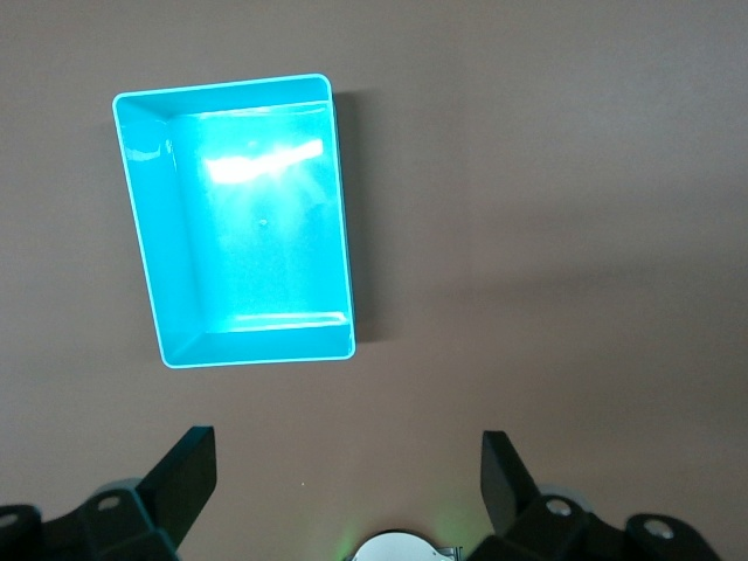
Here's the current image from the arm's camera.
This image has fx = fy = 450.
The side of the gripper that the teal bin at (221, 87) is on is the left.
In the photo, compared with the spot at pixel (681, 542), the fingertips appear higher.
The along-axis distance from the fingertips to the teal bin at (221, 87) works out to 34cm.
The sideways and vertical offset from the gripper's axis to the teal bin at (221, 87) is 16cm to the left and 25cm up.
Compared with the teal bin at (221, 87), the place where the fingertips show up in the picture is lower.
